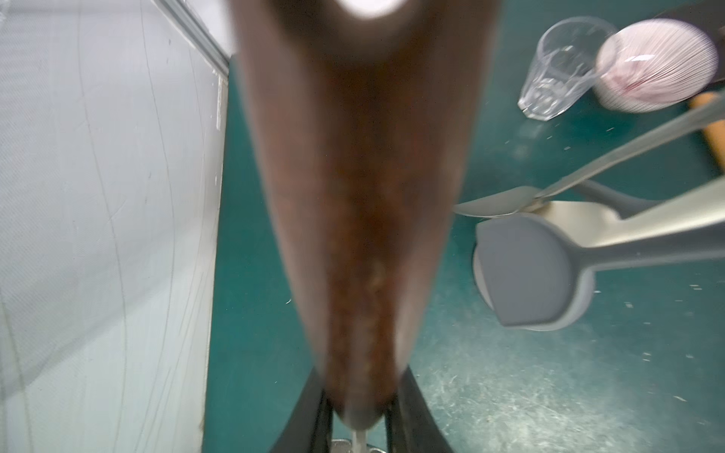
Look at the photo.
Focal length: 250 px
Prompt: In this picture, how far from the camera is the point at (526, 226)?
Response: 0.211 metres

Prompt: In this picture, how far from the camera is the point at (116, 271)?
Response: 0.323 metres

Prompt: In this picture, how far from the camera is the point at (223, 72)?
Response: 0.542 metres

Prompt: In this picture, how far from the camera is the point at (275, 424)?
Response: 0.353 metres

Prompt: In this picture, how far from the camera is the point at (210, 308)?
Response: 0.419 metres

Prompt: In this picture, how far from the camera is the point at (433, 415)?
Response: 0.317 metres

